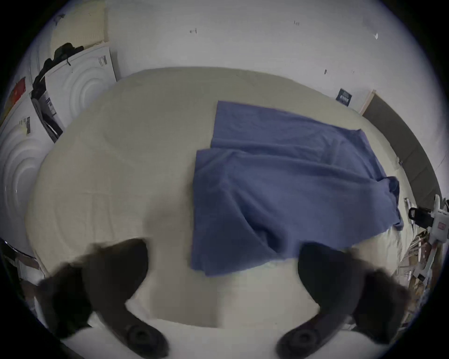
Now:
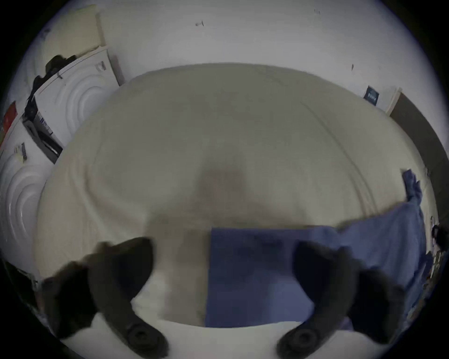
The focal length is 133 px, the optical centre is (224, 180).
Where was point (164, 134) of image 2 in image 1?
[168, 110]
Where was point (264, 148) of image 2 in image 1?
[229, 118]
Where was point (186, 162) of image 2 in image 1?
[183, 122]
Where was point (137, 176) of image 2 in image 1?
[151, 129]
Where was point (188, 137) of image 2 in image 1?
[184, 112]
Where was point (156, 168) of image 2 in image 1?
[164, 125]
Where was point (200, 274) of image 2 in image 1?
[189, 168]
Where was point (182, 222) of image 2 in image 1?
[180, 146]
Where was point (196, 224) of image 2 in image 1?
[188, 146]
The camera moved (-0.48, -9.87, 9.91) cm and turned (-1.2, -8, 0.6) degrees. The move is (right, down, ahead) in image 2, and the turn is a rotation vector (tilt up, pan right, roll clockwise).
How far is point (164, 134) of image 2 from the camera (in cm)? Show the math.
Same point in image 1: (168, 110)
Lens distortion: too large to triangulate
Depth ~ 18.1 cm
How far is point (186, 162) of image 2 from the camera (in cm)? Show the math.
Same point in image 1: (183, 122)
Lens distortion: too large to triangulate
Depth ~ 15.0 cm
